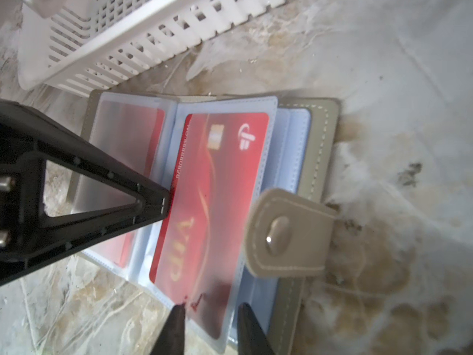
- how much further forward from the fingertips to the red VIP credit card @ (195, 262)
Roughly is fine. Don't use digits.
- twenty millimetres
- my fingertips and the white perforated basket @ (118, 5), less than 300 millimetres apart? True or false?
- true
- From the wrist cam's point of view, where is the red VIP credit card @ (195, 262) relative to the gripper's aim, horizontally and vertically? Roughly is fine. Don't use digits.
- left by eight millimetres; up by six millimetres
